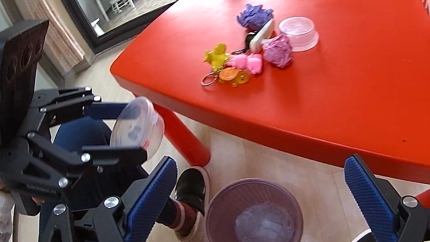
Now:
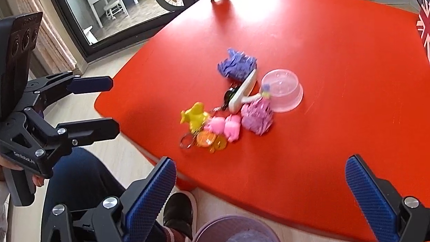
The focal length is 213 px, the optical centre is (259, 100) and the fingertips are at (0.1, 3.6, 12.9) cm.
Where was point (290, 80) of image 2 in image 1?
[306, 24]
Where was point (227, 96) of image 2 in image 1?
[247, 40]
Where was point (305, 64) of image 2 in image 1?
[317, 18]
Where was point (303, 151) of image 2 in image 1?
[323, 81]
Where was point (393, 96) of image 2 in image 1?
[402, 42]
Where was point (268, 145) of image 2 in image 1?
[289, 78]
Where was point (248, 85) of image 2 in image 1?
[266, 30]
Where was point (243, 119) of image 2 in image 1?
[265, 53]
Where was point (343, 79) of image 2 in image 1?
[354, 28]
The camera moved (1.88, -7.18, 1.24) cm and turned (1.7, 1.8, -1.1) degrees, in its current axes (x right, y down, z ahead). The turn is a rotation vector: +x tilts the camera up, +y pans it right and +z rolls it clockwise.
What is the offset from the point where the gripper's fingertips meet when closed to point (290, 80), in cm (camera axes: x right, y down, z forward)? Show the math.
In image 1: (306, 24)
Lens distortion: too large to triangulate
Depth ≈ 27.5 cm
Right of the camera = (x − centre x) × depth / focal length = (290 − 259) × 27.5 / 213 = 4.0 cm
Down from the camera = (y − centre y) × depth / focal length = (80 − 100) × 27.5 / 213 = -2.6 cm
From the fingertips = (right, down, depth) − fingertips = (4.0, -2.6, 27.5) − (0.1, 3.6, 12.9) = (3.9, -6.2, 14.6) cm
Between the fingers? no
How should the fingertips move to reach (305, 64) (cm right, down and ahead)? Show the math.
In image 1: (317, 18)
Lens distortion: too large to triangulate
Depth ≈ 32.7 cm
Right of the camera ≈ 7.2 cm
Down from the camera ≈ -5.6 cm
From the fingertips = (right, down, depth) − fingertips = (7.2, -5.6, 32.7) − (0.1, 3.6, 12.9) = (7.1, -9.2, 19.8) cm
Between the fingers? no
